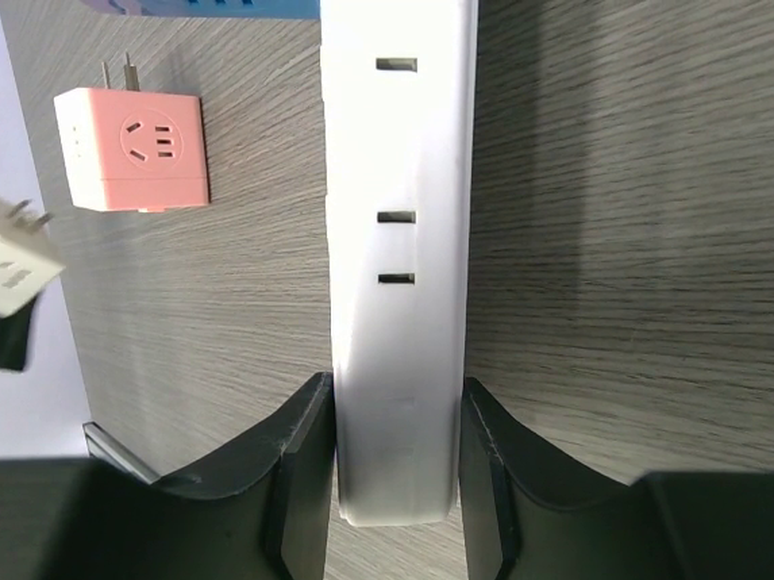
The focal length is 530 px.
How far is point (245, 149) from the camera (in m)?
0.262
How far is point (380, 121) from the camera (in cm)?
10.3
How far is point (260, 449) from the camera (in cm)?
8.9
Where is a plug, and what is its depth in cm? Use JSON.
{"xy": [131, 142], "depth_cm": 26.6}
